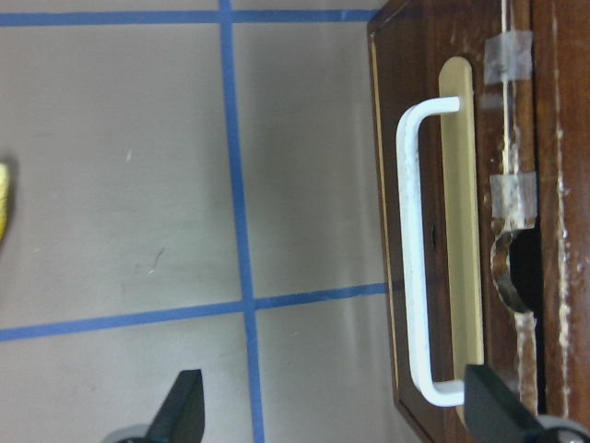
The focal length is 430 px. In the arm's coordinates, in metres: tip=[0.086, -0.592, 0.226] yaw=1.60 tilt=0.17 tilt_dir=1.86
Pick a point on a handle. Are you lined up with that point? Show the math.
Handle: at (439, 392)
Where the gripper would land: (272, 273)
Gap right in the picture: about 0.075 m
Gap up in the picture: about -0.042 m
Picture right, in the arm's axes = (cos(yaw), sin(yaw)) = (cos(1.60), sin(1.60)) = (-0.029, 1.000)
Picture up, in the arm's axes = (-sin(yaw), cos(yaw)) = (-1.000, -0.029)
Move = gap right * picture right + gap up * picture up = 0.075 * (-0.029, 1.000) + (-0.042) * (-1.000, -0.029) = (0.040, 0.076) m
New position = tip + move = (0.086, -0.592) + (0.040, 0.076) = (0.126, -0.516) m
Distance to move = sqrt(0.040^2 + 0.076^2) = 0.086 m
Lined up (within 0.02 m)? 0.086 >= 0.02, so no
